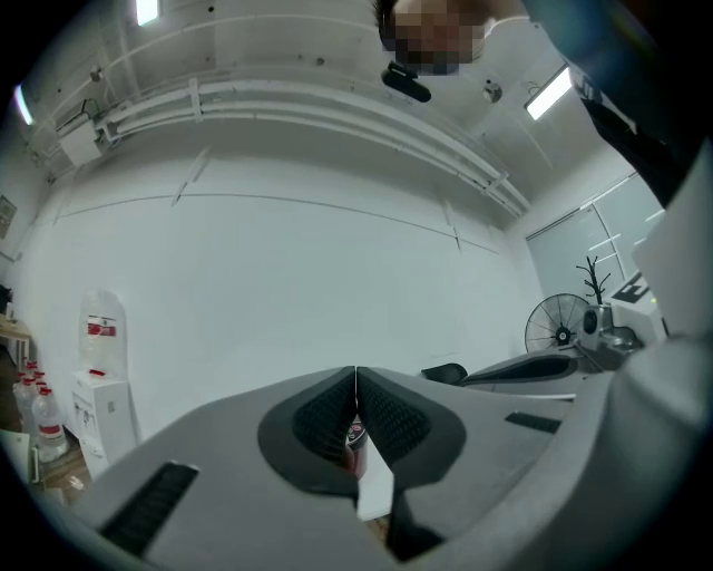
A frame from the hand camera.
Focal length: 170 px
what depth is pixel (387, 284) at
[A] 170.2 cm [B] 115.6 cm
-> B
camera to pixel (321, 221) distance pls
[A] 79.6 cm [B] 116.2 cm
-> B
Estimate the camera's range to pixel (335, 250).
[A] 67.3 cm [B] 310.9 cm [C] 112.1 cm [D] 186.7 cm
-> C
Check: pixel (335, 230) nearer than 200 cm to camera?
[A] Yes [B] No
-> A
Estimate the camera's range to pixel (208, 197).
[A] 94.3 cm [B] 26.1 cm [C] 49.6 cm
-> A
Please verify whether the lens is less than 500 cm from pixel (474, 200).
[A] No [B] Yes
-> B
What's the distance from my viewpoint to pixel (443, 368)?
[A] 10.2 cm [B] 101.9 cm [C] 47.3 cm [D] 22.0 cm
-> B
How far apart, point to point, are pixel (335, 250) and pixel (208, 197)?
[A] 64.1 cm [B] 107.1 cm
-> B
